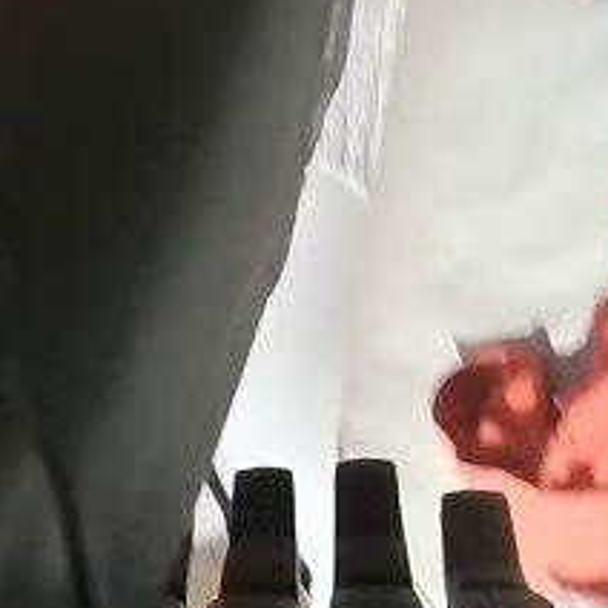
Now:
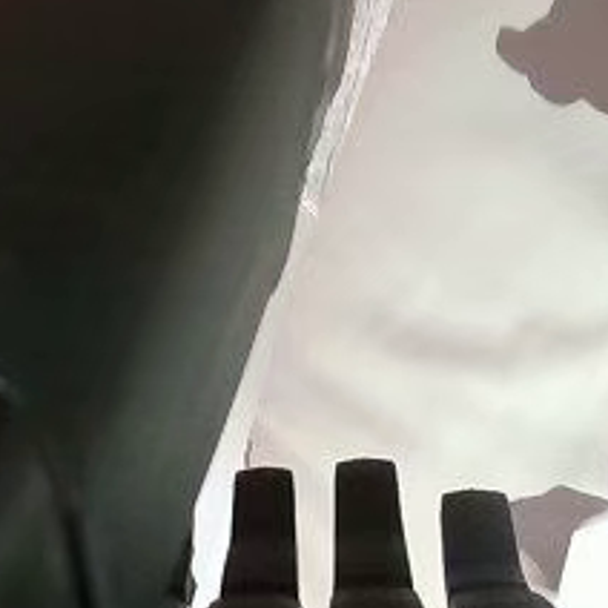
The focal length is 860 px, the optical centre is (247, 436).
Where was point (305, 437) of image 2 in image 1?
[395, 433]
